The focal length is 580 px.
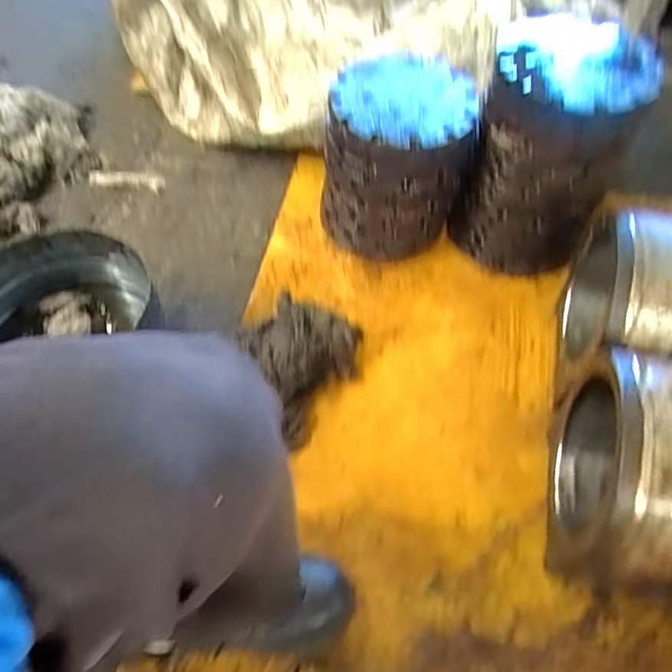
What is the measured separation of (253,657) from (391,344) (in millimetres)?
434

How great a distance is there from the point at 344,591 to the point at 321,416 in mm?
233

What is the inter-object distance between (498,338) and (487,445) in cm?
16.5

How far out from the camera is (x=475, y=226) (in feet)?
2.863

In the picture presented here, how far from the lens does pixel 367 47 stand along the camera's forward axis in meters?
0.896

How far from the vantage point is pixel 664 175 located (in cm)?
113.0

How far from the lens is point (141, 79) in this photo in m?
1.023

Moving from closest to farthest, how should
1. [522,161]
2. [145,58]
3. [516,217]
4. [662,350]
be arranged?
[662,350]
[522,161]
[516,217]
[145,58]

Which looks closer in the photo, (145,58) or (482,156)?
(482,156)

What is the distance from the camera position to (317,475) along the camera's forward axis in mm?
723

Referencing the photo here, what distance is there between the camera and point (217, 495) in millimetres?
224

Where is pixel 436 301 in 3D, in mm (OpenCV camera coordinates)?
(153, -52, 870)

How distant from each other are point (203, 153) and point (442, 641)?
0.802 metres

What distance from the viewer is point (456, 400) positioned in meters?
0.787

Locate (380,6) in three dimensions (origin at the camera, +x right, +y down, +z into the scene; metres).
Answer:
(0.077, -0.569, 0.992)

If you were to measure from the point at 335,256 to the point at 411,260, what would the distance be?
12.1 cm

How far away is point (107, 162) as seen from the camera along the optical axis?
0.999 meters

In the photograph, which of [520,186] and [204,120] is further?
[204,120]

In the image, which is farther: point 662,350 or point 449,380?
point 449,380

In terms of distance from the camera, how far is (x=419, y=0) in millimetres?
964

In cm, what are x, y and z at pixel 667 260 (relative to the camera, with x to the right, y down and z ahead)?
(36.7, -8.4, 63.7)

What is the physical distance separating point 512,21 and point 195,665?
907mm

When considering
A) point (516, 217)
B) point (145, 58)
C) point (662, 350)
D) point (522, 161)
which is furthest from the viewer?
point (145, 58)
